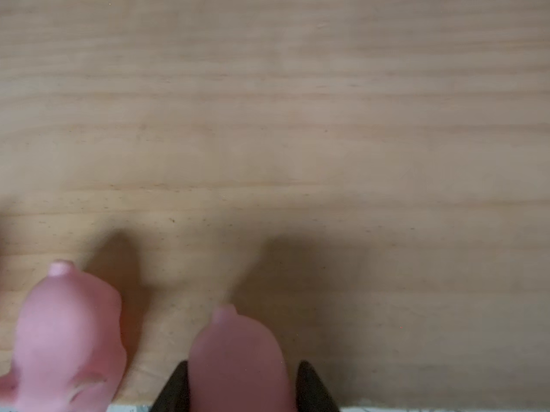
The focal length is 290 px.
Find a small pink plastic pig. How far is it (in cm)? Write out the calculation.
Position in the image: (59, 384)
Endpoints: (16, 327), (119, 382)
Apparent size = √((119 - 16)² + (382 - 327)²) = 117 px
Actual size ≈ 3.5 cm
Distance from the camera = focal length × actual size / apparent size = 290 × 3.5 / 117 = 8.7 cm
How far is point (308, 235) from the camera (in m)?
0.115
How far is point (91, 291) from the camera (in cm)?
9.4
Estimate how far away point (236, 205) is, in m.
0.120
